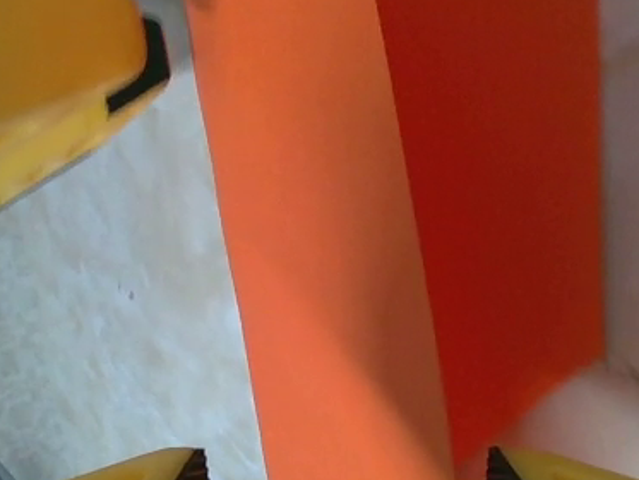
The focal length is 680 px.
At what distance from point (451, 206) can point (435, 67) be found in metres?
0.017

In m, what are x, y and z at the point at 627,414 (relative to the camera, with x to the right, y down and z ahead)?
(0.048, 0.027, 0.104)

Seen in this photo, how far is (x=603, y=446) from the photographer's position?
0.109 meters

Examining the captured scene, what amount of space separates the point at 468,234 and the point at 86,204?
204 mm

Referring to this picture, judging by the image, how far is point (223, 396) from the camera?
0.682 ft

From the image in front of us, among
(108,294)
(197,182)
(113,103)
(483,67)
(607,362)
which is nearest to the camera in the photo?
(483,67)

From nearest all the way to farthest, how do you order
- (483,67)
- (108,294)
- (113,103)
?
(483,67)
(113,103)
(108,294)

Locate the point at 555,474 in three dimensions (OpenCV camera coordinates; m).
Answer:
(0.028, 0.028, 0.080)

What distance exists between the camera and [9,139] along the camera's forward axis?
11.0 centimetres

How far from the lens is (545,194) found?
0.302ft

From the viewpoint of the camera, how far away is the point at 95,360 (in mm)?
291

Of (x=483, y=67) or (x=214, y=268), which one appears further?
(x=214, y=268)

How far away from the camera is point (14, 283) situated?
36.2cm

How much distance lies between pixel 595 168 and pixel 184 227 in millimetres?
133

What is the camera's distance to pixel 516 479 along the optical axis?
79mm

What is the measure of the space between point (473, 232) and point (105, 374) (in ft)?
0.768

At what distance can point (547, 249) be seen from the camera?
0.308 feet

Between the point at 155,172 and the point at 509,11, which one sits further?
the point at 155,172

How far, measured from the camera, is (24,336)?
1.216 ft

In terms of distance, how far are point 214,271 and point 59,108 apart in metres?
0.091

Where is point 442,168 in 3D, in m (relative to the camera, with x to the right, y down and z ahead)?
(0.015, -0.009, 0.083)
